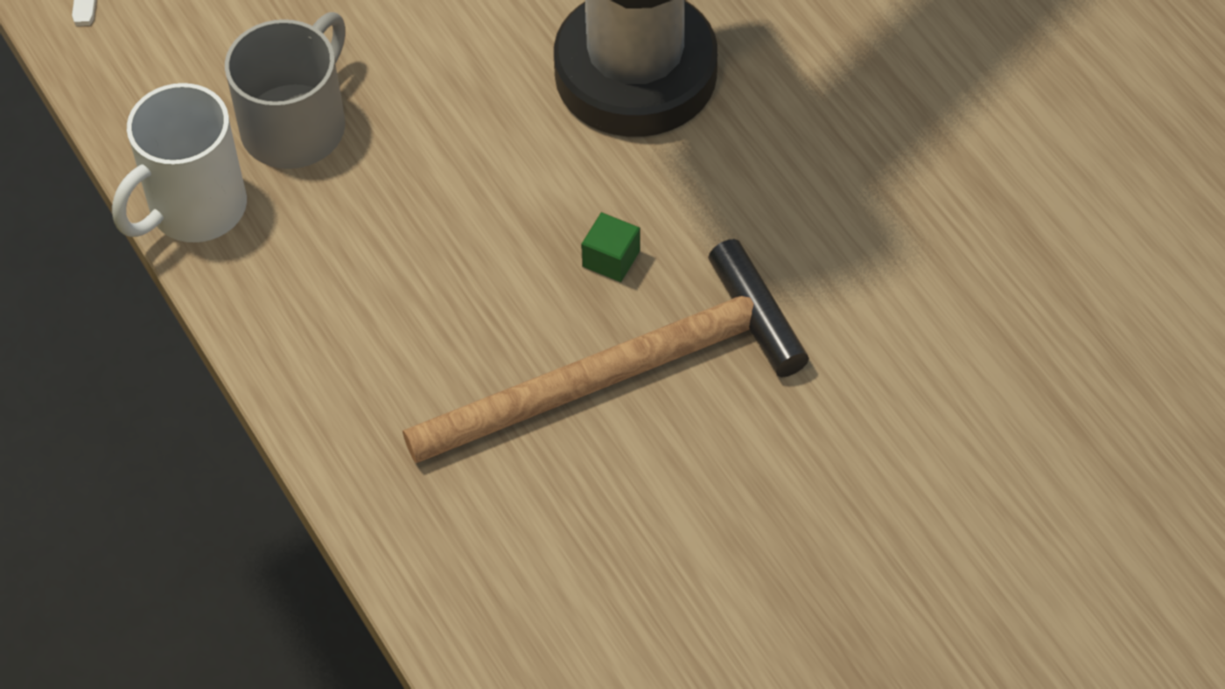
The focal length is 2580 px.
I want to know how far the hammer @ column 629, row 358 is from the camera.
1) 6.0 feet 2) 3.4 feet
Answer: 1
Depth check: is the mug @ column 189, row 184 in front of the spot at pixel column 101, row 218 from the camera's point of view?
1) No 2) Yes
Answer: 2
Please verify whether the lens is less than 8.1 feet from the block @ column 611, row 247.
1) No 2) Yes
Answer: 2
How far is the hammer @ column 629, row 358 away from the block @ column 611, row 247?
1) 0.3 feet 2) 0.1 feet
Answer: 1
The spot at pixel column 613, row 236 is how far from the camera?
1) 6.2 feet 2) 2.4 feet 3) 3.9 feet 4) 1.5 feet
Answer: 1
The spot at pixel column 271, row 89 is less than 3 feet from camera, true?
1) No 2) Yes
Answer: 1
